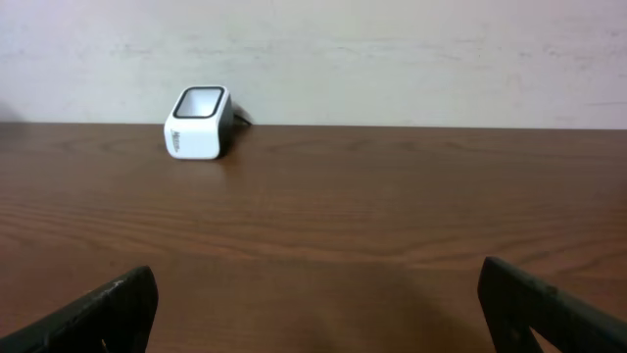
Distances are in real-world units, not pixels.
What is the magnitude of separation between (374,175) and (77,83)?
1.971ft

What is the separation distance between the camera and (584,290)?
0.278m

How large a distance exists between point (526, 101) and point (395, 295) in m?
0.475

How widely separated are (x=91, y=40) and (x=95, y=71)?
5.6 cm

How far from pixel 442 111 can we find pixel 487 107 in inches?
3.09

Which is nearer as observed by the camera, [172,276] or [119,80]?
[172,276]

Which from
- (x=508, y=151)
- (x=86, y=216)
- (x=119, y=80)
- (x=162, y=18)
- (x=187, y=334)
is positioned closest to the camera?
(x=187, y=334)

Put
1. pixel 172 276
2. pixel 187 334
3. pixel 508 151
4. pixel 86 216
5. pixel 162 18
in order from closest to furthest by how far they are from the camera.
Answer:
1. pixel 187 334
2. pixel 172 276
3. pixel 86 216
4. pixel 508 151
5. pixel 162 18

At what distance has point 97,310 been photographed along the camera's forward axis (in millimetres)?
70

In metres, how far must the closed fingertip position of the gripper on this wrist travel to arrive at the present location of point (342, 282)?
0.212

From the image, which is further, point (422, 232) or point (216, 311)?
point (422, 232)

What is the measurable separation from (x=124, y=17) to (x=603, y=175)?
2.580ft

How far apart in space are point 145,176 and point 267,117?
0.816 ft

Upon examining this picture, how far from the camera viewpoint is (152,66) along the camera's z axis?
0.587 meters

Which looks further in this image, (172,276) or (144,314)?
(172,276)

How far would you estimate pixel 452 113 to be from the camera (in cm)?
58.0

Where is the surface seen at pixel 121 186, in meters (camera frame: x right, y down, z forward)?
(-0.267, 0.016, 0.447)

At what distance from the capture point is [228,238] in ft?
1.152

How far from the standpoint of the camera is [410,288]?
0.286m

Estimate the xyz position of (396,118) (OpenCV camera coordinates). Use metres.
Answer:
(0.160, -0.106, 0.594)

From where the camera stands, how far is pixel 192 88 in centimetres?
53.6

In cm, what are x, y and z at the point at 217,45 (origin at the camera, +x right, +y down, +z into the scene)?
(-16.3, -22.7, 55.6)

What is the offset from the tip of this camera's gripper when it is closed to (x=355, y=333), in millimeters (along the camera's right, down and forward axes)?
(35, 91, 156)

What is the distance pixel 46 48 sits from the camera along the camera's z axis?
58.9 cm

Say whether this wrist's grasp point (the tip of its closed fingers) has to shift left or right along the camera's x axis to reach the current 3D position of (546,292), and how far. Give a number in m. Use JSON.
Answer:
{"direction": "right", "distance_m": 0.053}

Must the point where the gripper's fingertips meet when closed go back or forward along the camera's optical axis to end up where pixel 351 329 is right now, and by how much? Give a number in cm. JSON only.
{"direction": "forward", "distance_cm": 16.0}

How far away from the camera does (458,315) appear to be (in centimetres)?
26.1
